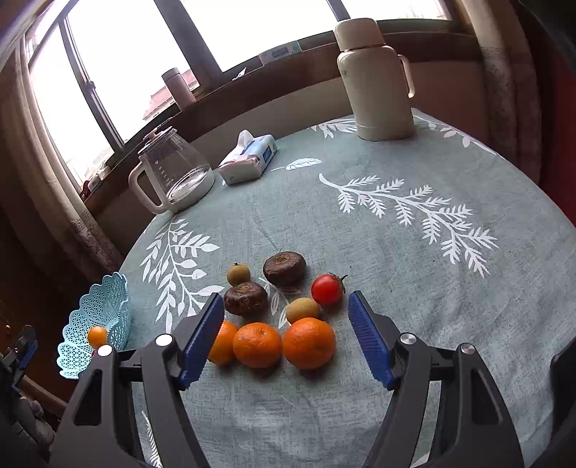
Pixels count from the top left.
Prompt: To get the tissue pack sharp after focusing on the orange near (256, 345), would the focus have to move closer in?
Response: no

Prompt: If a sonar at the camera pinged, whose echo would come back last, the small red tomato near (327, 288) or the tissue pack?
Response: the tissue pack

